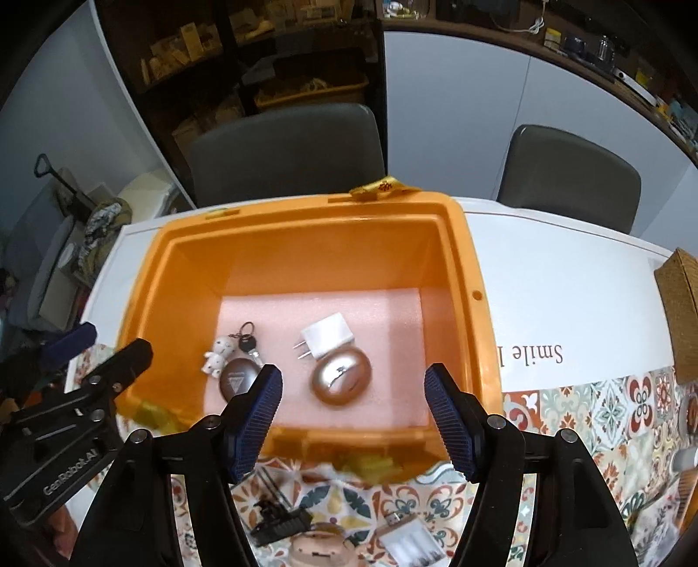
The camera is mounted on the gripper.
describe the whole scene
An orange bin with a pale pink bottom sits on a white table partly covered by a patterned tile-style mat, with a white plug, a rounded bronze-coloured object and a keychain inside it. Black gripper arms with dark pads reach in from the bottom and left. Two dark chairs are on the far side of the table, with cabinets behind them.
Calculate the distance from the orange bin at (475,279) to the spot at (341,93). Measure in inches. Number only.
32.1
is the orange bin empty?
No, there are a few small items in it.
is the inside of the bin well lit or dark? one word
Well-lit
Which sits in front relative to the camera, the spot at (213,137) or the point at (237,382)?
point at (237,382)
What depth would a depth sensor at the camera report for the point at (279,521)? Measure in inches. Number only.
7.7
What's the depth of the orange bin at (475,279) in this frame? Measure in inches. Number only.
6.5
